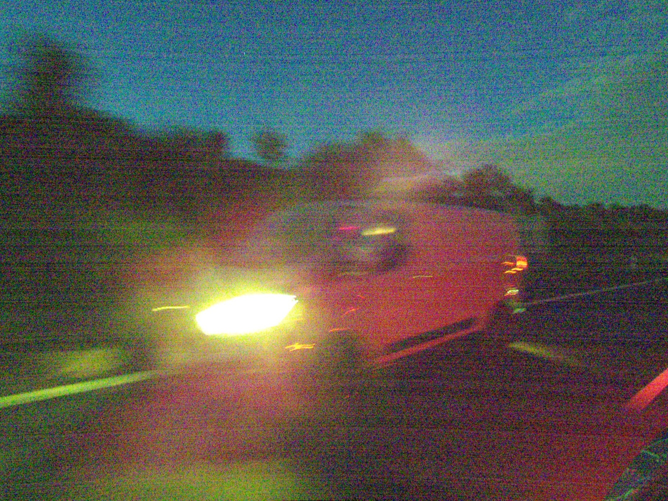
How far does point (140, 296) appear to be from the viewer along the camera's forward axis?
10.5 meters

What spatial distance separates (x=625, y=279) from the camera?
19911 millimetres

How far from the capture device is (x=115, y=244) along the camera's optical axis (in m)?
13.1

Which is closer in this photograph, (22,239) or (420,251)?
(420,251)

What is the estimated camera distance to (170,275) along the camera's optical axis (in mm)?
11365

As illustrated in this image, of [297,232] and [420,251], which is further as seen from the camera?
[297,232]

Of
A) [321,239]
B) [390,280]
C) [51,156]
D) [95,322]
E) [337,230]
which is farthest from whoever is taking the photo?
[51,156]

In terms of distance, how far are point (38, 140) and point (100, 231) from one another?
12.3 feet

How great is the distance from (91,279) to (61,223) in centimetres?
314

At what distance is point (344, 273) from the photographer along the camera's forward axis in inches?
149

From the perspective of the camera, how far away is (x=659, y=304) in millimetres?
11229

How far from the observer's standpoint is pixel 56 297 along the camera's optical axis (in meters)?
9.50

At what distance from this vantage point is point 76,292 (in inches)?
397

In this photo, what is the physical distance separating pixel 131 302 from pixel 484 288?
24.4 ft

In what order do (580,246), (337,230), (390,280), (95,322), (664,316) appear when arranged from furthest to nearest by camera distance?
(580,246) → (664,316) → (95,322) → (337,230) → (390,280)

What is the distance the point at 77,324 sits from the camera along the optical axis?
7.61m

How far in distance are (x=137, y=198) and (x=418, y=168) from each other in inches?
641

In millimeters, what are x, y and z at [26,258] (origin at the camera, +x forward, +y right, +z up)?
(10991, -8333, -217)

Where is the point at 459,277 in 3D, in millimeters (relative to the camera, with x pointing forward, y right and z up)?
(4690, 1396, -284)

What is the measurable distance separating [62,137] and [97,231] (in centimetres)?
352

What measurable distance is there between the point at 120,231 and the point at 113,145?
13.2ft

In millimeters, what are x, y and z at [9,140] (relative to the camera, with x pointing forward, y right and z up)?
(13780, -11075, 3627)

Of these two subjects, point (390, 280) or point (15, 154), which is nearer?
point (390, 280)
